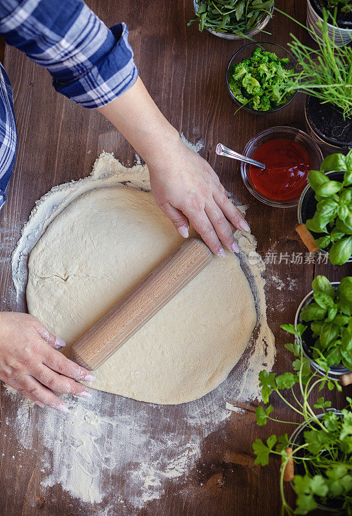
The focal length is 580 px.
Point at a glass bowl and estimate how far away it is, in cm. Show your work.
Pixel: (274, 136)
Edge pixels: (250, 193), (301, 131)
Size in the image = sqrt((301 - 250)**2 + (193 - 131)**2) = 80 px
Actual size ~ 10.7 cm
Depth = focal length * actual size / size in the image = 580 * 10.7 / 80 = 77.6 cm
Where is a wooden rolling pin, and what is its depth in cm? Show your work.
Pixel: (141, 304)
Edge pixels: (77, 363), (204, 244)
Size in the image = sqrt((204 - 77)**2 + (363 - 244)**2) = 174 px
Actual size ~ 22.2 cm
Depth = focal length * actual size / size in the image = 580 * 22.2 / 174 = 74.0 cm
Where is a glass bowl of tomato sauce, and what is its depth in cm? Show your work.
Pixel: (280, 165)
Edge pixels: (261, 201), (299, 129)
Size in the image = sqrt((299 - 261)**2 + (201 - 129)**2) = 81 px
Actual size ~ 10.7 cm
Depth = focal length * actual size / size in the image = 580 * 10.7 / 81 = 76.6 cm
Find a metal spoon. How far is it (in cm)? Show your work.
Pixel: (236, 155)
Edge pixels: (216, 148), (265, 167)
Size in the image = sqrt((265 - 216)**2 + (167 - 148)**2) = 53 px
Actual size ~ 6.7 cm
Depth = focal length * actual size / size in the image = 580 * 6.7 / 53 = 73.3 cm
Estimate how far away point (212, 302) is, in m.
0.772
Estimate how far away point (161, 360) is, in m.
0.774
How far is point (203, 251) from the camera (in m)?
0.736
